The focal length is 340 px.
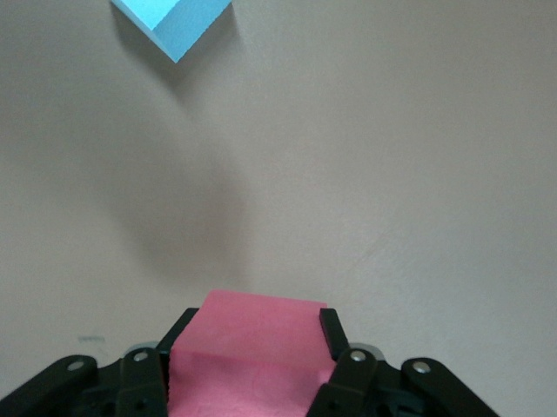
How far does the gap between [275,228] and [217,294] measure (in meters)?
0.109

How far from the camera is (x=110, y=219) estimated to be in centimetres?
25.1

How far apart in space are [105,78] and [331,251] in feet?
0.687

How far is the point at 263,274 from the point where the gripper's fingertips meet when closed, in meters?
0.103

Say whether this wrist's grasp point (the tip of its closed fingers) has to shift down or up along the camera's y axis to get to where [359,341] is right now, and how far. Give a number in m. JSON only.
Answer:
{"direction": "down", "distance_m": 0.047}

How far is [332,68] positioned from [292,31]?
0.039 m

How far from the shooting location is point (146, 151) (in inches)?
9.70

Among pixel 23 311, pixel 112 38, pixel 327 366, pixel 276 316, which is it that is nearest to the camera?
pixel 327 366

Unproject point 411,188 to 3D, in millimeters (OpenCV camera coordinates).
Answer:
(103, -19, 268)

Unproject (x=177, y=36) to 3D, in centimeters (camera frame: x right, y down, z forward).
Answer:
(-6.5, -10.9, 20.8)

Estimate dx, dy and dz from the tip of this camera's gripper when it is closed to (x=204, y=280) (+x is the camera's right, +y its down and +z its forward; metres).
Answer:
(-0.050, -0.009, 0.099)

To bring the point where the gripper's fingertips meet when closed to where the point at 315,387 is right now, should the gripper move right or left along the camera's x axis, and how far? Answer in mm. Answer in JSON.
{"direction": "right", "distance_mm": 21}

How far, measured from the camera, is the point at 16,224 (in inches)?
9.67

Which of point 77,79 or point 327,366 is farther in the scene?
point 77,79

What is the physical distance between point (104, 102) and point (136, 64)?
3.5 centimetres

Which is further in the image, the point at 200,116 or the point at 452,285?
the point at 452,285

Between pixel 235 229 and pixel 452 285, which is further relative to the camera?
pixel 452 285

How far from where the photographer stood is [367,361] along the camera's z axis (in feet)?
0.364

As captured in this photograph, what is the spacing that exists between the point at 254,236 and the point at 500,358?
0.801 ft

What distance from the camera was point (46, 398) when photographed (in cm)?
9.2

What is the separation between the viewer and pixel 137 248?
0.256m

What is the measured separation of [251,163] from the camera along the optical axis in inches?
10.01

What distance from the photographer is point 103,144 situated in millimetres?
243

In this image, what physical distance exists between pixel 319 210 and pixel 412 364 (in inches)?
6.46

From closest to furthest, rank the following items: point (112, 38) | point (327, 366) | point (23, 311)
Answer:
point (327, 366), point (112, 38), point (23, 311)

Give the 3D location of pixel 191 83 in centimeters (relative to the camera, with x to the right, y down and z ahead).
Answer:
(-6.5, -9.3, 24.3)

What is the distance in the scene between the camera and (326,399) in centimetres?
8.6
